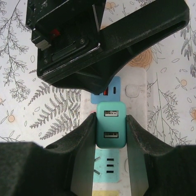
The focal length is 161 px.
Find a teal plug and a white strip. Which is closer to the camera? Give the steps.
Teal plug: at (110, 132), depth ≈ 13.5 cm
White strip: at (139, 101), depth ≈ 18.9 cm
Compare the depths: 13.5 < 18.9
Answer: teal plug
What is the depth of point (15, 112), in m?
0.204
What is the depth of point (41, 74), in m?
0.109
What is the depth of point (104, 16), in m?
0.240
